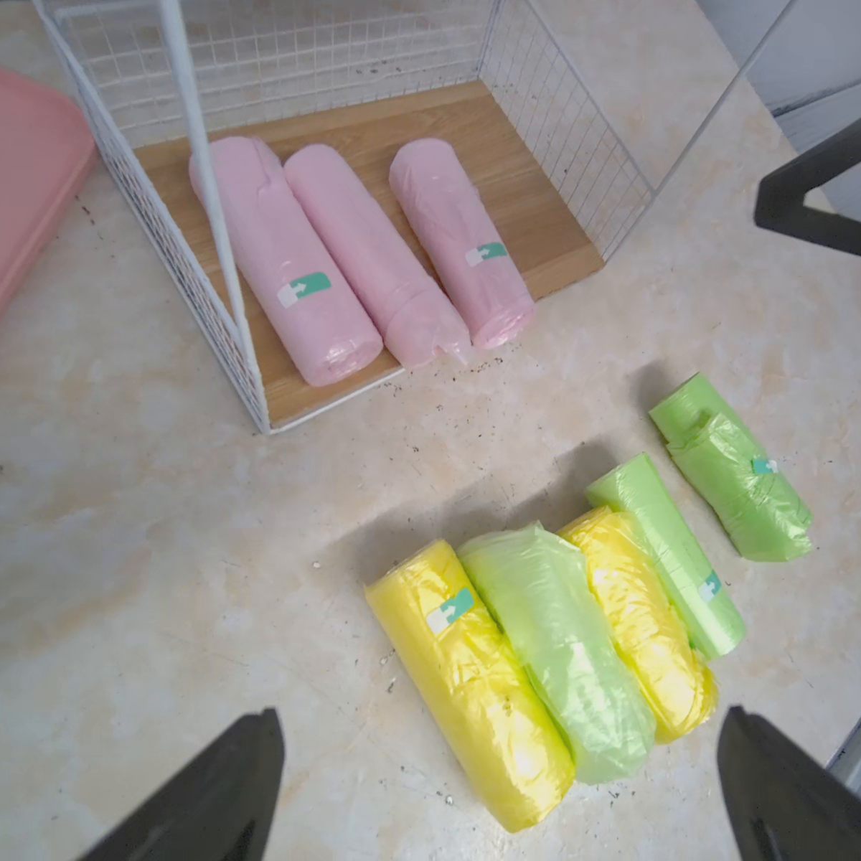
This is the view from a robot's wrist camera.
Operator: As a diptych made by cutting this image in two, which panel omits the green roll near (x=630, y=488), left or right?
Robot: Left.
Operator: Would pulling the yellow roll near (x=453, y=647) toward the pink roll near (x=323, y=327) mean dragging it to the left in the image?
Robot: Yes.
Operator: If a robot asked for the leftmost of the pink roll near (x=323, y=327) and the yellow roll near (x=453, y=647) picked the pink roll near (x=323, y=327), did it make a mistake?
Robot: No.
